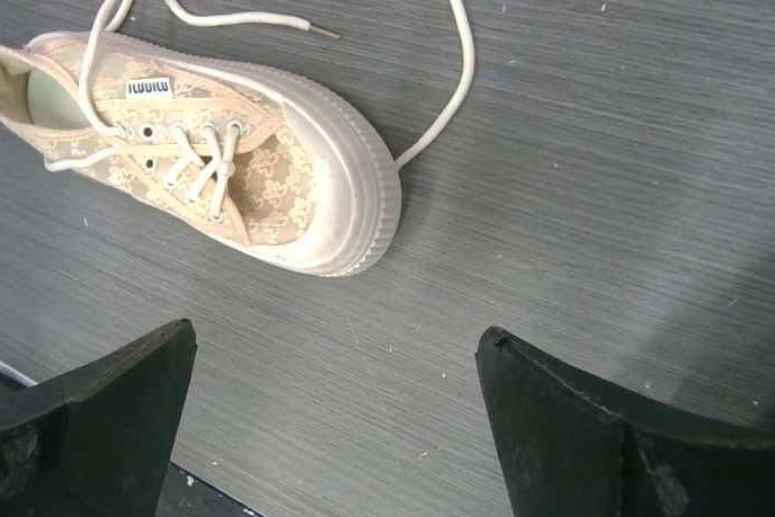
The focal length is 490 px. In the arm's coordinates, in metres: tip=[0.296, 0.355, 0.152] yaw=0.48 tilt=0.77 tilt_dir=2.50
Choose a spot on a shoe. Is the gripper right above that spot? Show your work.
Shoe: at (221, 137)
Spot straight below the gripper: (431, 263)
Error right in the image ≈ -0.099 m
Error up in the image ≈ 0.067 m
Image right, in the arm's axes = (cos(yaw), sin(yaw)) = (cos(0.48), sin(0.48)) = (0.887, 0.462)
Image up, in the arm's axes = (-sin(yaw), cos(yaw)) = (-0.462, 0.887)
Move = error right × image right + error up × image up = -0.099 × (0.887, 0.462) + 0.067 × (-0.462, 0.887) = (-0.119, 0.014) m
New position = tip + move = (0.296, 0.355) + (-0.119, 0.014) = (0.177, 0.369) m
Length of the move = √((-0.119)² + 0.014²) = 0.120 m
Lined up (within 0.02 m)? 0.120 ≥ 0.02, so no
